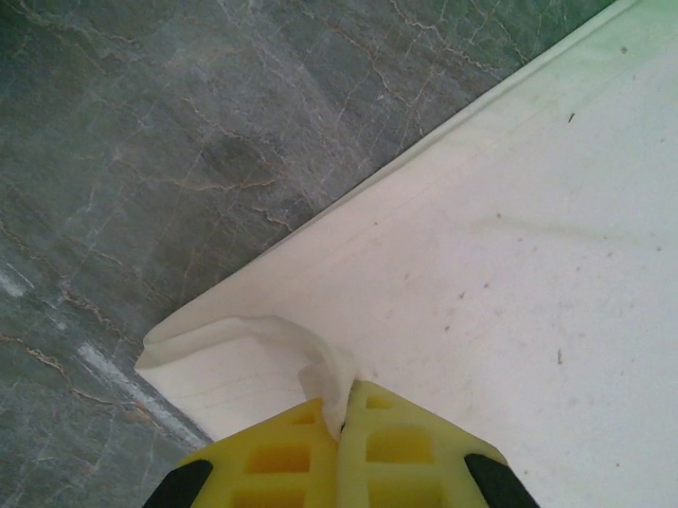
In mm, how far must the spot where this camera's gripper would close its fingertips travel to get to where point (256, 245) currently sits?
93

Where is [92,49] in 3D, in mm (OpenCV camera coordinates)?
(-84, -72, 144)

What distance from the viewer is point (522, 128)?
0.606 ft

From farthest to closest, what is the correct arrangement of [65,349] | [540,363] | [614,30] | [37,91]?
[540,363]
[614,30]
[65,349]
[37,91]

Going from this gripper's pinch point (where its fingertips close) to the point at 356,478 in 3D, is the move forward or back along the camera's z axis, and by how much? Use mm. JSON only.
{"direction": "back", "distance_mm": 35}

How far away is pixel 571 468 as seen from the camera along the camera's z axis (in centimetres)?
23.4

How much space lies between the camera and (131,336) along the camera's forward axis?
0.550 feet

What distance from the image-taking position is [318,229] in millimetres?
172

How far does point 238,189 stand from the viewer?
0.165 meters

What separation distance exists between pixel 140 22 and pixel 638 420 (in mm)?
315

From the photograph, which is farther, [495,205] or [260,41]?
[495,205]

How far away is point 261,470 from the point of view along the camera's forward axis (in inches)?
2.78

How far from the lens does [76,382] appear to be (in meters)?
0.167

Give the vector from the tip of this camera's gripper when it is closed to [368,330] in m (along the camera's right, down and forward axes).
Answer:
(0.014, 0.000, 0.096)

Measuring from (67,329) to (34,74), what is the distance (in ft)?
0.307

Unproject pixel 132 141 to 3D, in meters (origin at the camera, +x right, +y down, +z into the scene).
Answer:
(-0.074, -0.042, 0.153)

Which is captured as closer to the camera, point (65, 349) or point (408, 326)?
point (65, 349)

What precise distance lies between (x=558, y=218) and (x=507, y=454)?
0.421ft

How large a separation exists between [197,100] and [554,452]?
0.828ft

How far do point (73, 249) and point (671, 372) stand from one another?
12.17 inches

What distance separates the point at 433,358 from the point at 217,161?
13.2 cm

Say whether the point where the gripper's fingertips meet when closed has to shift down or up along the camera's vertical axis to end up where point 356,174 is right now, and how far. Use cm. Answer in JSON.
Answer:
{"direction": "up", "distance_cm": 6.8}

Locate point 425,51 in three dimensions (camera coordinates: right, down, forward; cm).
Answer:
(3.7, -8.3, 16.9)

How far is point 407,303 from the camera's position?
0.191 m

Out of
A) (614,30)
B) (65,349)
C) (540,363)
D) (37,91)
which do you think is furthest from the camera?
(540,363)

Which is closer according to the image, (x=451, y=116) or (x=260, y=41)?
(x=260, y=41)

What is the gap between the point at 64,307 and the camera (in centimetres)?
16.0
